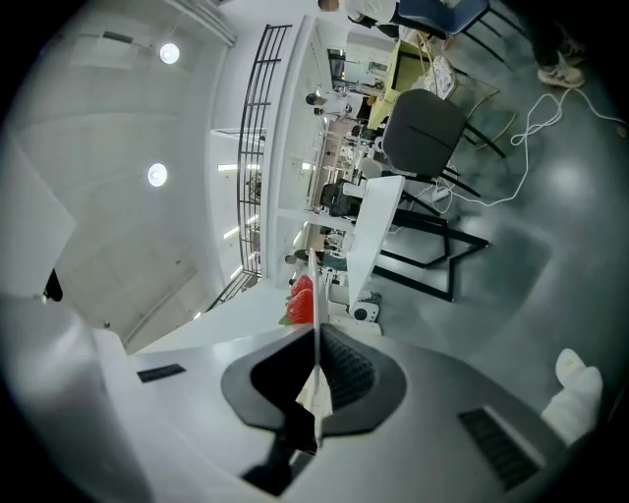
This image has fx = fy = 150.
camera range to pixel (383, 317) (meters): 1.78
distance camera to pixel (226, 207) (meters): 5.85
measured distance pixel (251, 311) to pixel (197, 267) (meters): 4.62
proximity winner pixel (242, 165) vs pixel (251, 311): pixel (251, 311)
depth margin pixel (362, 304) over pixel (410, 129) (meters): 1.46
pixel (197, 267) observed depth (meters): 4.89
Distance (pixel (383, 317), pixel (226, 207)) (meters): 6.99
